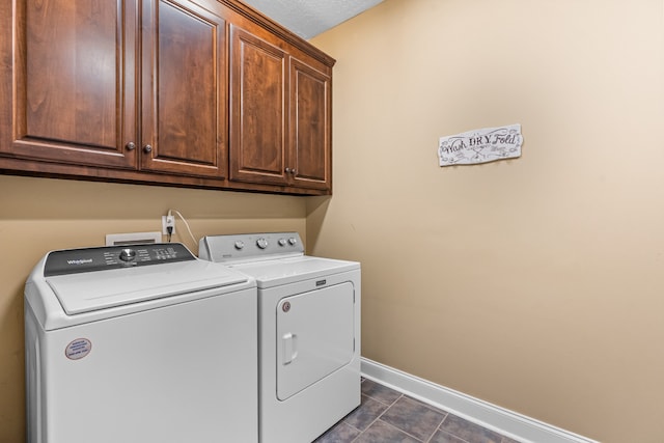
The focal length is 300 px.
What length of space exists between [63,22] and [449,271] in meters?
2.09

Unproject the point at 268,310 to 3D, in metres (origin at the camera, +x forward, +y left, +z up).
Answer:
(1.31, 0.28, -0.38)

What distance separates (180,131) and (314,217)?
125 cm

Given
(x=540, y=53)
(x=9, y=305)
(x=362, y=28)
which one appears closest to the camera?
(x=9, y=305)

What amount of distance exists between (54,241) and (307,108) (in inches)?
61.7

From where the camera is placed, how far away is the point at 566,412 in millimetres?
1423

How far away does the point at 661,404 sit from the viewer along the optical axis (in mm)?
1228

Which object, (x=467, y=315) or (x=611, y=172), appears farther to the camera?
(x=467, y=315)

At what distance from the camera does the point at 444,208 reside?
70.7 inches

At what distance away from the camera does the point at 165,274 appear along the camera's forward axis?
4.04 feet

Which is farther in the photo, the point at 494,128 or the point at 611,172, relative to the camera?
the point at 494,128

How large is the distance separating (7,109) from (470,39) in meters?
2.08

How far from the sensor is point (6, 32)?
101 cm

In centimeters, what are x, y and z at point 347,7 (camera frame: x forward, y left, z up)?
(204, -10, 144)

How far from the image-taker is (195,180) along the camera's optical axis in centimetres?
156

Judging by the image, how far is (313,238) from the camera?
2.48 m

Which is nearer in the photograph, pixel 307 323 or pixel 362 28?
pixel 307 323

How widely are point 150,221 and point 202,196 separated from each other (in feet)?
1.08

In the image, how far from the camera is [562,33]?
1415 mm

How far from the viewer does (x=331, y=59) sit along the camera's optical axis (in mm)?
2238

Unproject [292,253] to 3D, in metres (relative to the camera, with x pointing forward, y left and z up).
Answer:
(2.15, 0.28, -0.23)

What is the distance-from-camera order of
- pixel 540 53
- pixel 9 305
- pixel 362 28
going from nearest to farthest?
pixel 9 305 → pixel 540 53 → pixel 362 28

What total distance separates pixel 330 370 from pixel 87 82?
169 centimetres
